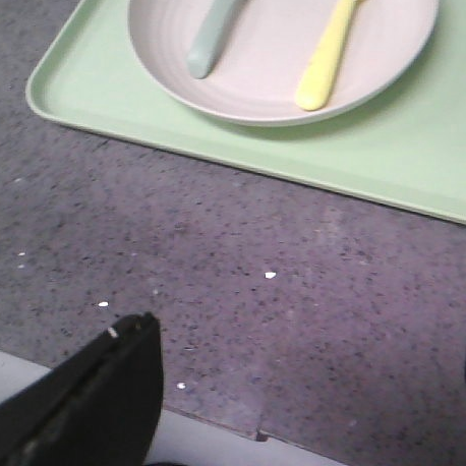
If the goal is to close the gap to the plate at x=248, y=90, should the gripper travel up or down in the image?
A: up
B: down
A

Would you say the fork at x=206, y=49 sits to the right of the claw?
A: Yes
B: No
B

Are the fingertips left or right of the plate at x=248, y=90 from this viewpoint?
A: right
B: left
A

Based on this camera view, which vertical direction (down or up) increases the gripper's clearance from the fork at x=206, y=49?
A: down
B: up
A

